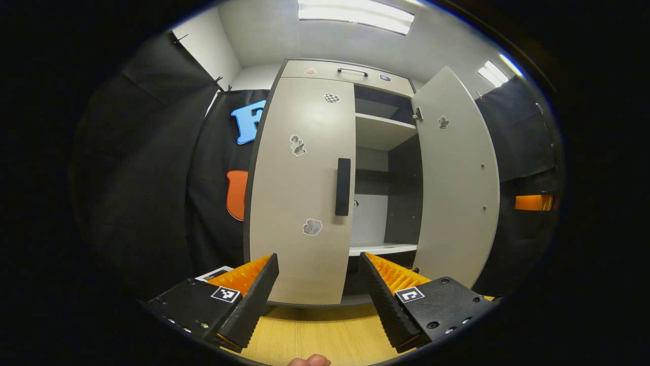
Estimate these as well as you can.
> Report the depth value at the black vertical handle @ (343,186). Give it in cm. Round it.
Approximately 35 cm.
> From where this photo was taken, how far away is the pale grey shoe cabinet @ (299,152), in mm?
Approximately 382 mm.
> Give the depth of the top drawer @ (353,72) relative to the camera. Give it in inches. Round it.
Approximately 18 in.
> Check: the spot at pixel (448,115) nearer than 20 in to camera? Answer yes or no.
Yes.
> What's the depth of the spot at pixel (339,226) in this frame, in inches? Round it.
Approximately 15 in.
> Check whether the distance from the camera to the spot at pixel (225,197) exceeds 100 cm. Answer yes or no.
No.
